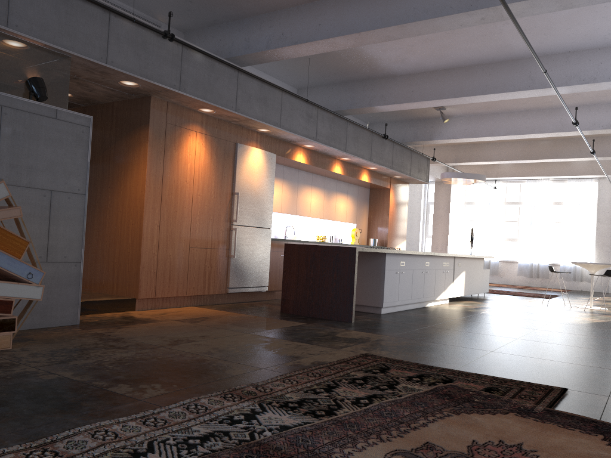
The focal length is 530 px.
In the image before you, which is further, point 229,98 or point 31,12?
point 229,98

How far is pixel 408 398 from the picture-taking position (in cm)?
328

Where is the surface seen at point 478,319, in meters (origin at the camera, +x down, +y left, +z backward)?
(1.17, -2.22, -7.78)

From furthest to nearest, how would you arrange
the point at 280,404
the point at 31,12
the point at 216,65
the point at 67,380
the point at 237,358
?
the point at 216,65 > the point at 31,12 > the point at 237,358 > the point at 67,380 > the point at 280,404

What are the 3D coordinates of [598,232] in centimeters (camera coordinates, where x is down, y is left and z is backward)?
(-27, -899, -1755)

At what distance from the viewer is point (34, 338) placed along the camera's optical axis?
4.57 m

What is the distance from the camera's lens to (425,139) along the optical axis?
11887 mm

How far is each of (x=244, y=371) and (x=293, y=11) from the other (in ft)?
15.8

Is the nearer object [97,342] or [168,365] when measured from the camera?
[168,365]

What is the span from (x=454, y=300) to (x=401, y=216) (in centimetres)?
306

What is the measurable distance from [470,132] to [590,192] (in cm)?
862

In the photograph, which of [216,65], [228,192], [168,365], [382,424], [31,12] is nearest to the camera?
[382,424]

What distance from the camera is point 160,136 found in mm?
6790

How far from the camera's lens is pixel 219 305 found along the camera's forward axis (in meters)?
7.72

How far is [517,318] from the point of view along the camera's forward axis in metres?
8.32

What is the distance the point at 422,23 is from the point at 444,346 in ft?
11.5

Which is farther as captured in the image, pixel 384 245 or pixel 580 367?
pixel 384 245

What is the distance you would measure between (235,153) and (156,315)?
2824mm

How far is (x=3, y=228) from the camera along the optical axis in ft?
13.5

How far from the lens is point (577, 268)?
17.6m

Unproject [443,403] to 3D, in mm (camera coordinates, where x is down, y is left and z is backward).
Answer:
(985, -700, -3195)

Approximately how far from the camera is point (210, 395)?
307cm

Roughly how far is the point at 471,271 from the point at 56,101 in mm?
8598
